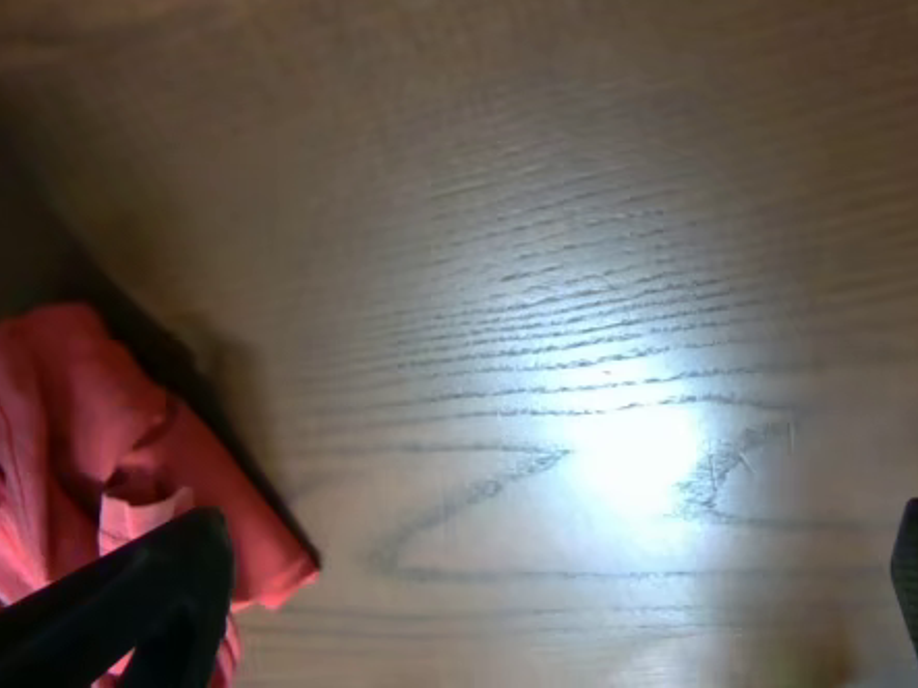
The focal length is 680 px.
the cloth at <46, 432> L/R of the jaws	left
TCP advance needed to reach the cloth at <46, 432>	12.3 cm
